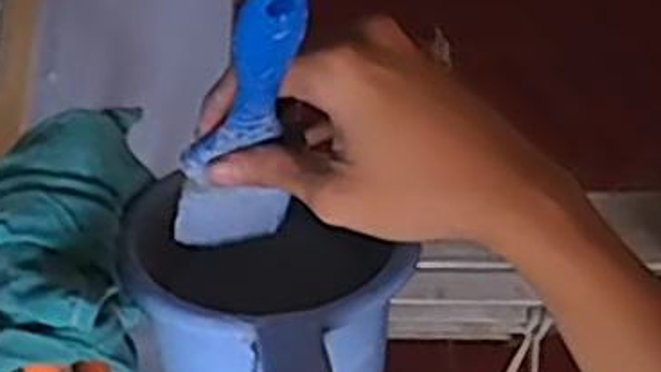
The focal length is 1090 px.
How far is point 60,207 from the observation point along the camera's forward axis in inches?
18.09

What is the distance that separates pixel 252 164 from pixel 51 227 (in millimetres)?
90

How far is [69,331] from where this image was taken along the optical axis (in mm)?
433

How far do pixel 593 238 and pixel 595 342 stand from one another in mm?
41

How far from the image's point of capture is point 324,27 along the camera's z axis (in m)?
2.686

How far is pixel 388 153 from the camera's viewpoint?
40.0 cm

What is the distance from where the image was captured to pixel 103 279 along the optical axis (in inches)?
18.98

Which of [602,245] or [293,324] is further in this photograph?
[293,324]

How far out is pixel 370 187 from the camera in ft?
1.338

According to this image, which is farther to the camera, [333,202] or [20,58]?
[20,58]

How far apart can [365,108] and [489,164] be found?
0.050 m

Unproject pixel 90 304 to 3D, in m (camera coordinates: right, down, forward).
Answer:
(-0.094, 0.046, 0.433)

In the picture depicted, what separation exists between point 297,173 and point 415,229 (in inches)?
1.98

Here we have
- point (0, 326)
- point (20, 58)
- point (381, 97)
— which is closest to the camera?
point (381, 97)

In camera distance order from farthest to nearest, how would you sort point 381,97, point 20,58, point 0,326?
point 20,58
point 0,326
point 381,97

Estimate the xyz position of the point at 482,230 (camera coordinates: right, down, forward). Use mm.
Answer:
(56, 17, 401)

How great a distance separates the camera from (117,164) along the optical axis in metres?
0.503

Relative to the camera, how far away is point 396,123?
0.396 meters

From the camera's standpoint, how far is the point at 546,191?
15.81 inches

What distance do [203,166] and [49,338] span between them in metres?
0.090

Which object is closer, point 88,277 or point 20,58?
point 88,277

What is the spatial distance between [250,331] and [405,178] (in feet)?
0.375

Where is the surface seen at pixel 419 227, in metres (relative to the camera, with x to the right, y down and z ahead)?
(0.034, 0.016, 0.411)
